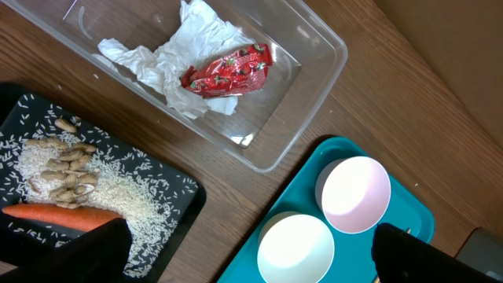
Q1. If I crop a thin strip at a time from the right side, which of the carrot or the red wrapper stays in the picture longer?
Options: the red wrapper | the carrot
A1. the carrot

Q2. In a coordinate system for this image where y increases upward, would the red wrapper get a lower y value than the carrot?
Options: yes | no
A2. no

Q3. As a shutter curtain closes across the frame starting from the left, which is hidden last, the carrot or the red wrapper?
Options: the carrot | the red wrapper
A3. the red wrapper

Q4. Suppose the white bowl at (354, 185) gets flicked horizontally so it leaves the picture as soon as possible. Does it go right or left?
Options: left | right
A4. right

